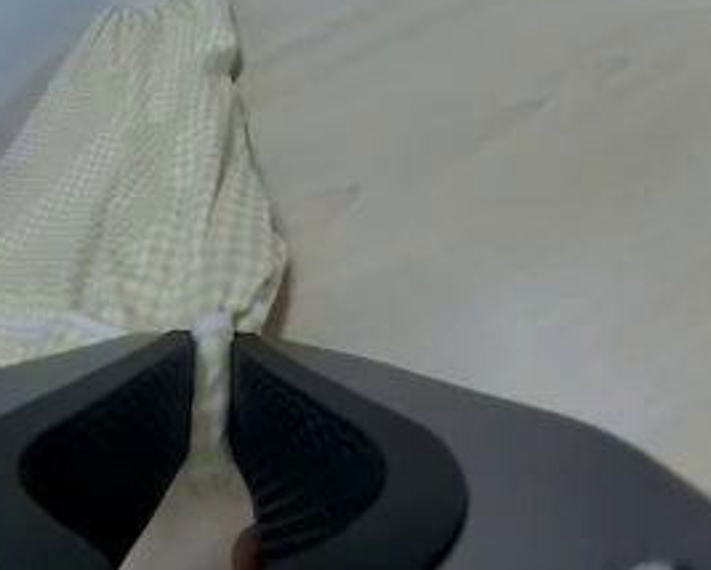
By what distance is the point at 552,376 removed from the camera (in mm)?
134

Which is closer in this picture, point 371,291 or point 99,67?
point 371,291

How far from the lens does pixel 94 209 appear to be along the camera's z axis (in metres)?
0.180

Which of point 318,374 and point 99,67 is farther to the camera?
point 99,67

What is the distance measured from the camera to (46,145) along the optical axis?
0.216 metres

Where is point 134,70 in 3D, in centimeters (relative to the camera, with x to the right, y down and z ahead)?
(-15.1, -14.5, 22.3)

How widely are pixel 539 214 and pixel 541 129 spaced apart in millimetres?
41

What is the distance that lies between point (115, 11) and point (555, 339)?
0.398 meters

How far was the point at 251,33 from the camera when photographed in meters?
0.244

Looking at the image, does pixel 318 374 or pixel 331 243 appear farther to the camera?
pixel 331 243

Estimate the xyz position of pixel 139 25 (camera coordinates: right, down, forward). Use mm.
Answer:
(-169, -206, 246)

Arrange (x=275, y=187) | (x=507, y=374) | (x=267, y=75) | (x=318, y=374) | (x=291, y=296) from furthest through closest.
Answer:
(x=267, y=75)
(x=275, y=187)
(x=291, y=296)
(x=507, y=374)
(x=318, y=374)

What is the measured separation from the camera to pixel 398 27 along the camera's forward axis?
8.38 inches

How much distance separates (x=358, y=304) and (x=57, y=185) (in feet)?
0.620

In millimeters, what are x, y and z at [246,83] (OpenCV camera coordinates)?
(-63, -122, 220)

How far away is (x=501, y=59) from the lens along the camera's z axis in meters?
0.184

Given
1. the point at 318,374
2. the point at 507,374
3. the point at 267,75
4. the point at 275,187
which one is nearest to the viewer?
the point at 318,374

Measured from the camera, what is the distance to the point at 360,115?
187 mm

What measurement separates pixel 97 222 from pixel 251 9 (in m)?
0.220

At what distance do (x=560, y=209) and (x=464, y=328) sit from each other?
0.185 feet

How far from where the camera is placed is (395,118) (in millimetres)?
183

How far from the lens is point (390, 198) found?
16.5 cm
